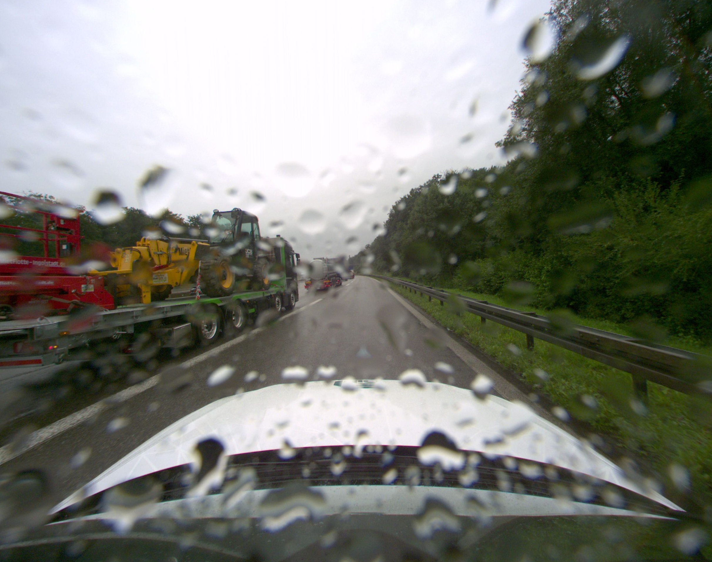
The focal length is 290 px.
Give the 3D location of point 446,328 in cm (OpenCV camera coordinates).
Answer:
(240, 123, 768)

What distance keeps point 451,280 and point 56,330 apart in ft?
92.9

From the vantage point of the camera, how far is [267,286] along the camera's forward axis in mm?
9946

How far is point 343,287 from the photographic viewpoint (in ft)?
99.5

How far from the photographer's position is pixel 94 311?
4728 millimetres

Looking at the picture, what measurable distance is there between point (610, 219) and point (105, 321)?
1111cm

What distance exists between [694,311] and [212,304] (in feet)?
38.0

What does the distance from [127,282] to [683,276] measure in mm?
12028

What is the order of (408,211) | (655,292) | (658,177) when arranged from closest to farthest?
1. (655,292)
2. (658,177)
3. (408,211)

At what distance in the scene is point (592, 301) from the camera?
9981 mm

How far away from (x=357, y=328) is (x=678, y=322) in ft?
27.6

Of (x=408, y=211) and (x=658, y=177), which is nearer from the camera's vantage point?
(x=658, y=177)

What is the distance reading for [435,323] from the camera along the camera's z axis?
8.36 m

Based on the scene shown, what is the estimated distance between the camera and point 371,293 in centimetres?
2061

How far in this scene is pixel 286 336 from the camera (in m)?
7.05

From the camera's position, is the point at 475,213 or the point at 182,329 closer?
the point at 182,329

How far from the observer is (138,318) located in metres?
4.56

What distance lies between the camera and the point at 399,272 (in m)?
62.2

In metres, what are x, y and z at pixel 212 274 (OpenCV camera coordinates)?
(-3.45, -0.16, 6.79)

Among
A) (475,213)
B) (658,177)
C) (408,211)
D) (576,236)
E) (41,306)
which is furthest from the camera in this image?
(408,211)

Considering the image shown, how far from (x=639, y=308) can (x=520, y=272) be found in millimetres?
5279

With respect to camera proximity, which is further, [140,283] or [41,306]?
[140,283]

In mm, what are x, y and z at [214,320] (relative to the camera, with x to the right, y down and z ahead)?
(-3346, 921, 6717)
